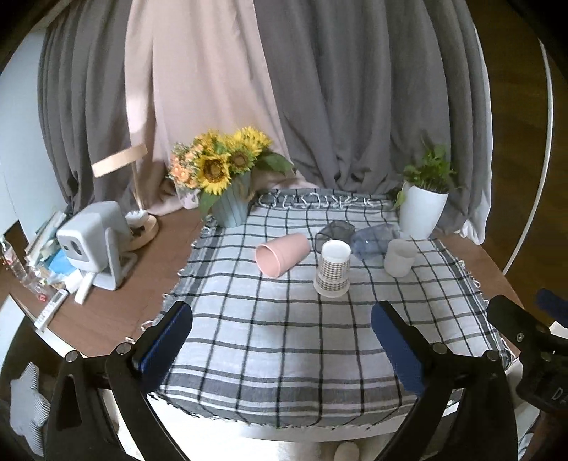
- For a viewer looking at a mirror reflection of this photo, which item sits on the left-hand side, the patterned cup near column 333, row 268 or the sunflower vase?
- the patterned cup
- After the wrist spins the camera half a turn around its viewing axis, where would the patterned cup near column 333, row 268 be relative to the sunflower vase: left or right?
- left
